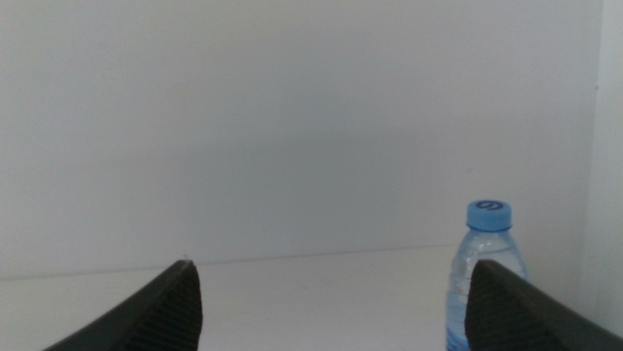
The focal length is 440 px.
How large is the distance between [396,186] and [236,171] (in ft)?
0.755

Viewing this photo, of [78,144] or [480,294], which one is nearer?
[480,294]

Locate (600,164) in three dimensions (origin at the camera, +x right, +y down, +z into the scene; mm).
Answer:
(396, -18, 593)

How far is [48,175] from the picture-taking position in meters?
0.635

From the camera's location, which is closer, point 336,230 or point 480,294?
point 480,294

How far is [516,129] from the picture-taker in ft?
1.970

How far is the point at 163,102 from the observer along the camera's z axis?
0.600 m

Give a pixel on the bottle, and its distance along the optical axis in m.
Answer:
(460, 283), 0.353 m

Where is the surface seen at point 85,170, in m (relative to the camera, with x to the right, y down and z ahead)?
(-0.314, -0.011, 0.631)

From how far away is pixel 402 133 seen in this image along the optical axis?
605 millimetres

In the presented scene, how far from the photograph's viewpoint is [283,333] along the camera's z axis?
1.582 feet

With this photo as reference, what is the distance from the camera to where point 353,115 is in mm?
600

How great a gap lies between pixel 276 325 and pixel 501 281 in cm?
43.1

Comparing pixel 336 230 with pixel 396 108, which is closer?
pixel 396 108

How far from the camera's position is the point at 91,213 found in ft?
2.128

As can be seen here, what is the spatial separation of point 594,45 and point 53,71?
710 mm

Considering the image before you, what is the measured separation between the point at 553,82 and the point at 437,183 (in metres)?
0.198

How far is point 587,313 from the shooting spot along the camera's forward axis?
2.135ft
